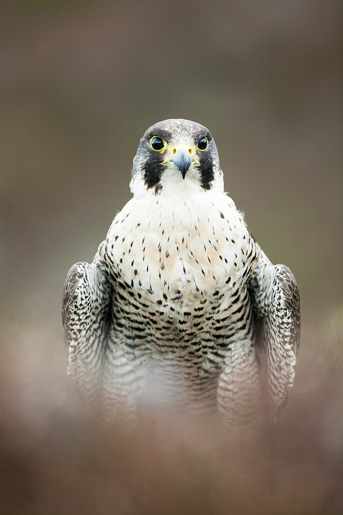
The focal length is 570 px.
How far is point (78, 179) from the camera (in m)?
0.674
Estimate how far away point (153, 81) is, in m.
0.648
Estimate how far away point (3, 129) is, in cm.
62.2
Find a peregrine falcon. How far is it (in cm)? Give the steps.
Location: (182, 296)
Endpoints: (163, 121), (192, 411)
Apparent size = √((192 − 163)² + (411 − 121)²) = 291 px
Actual size ≈ 27.5 cm
Distance = focal length × actual size / apparent size = 570 × 27.5 / 291 = 53.9 cm
